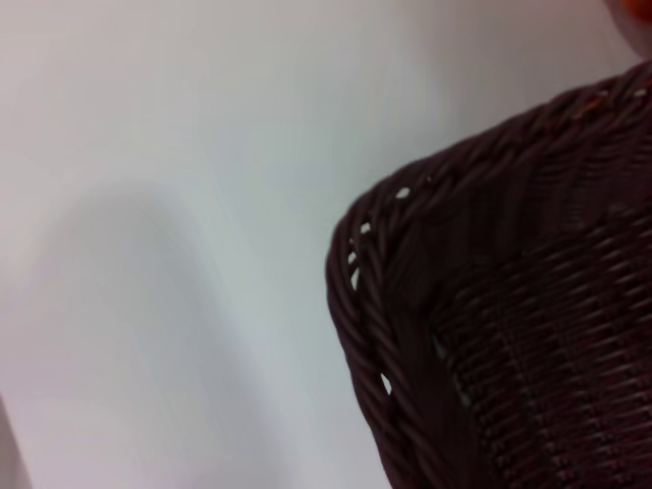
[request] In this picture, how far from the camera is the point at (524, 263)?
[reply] Maybe 26.0 centimeters.
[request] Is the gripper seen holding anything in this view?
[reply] No, nothing is seen being held
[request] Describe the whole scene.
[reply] A dark brown woven basket with a braided rim takes up the right side of the view, and the part of its inside that shows looks empty. It is on a plain, pale surface with soft shadows to the left. Part of something orange-red shows in the top right corner.
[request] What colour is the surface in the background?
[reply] White or pale grey
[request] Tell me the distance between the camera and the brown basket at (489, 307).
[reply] Close to 26.0 centimeters.
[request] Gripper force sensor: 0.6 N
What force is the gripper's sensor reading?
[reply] 0.6 N
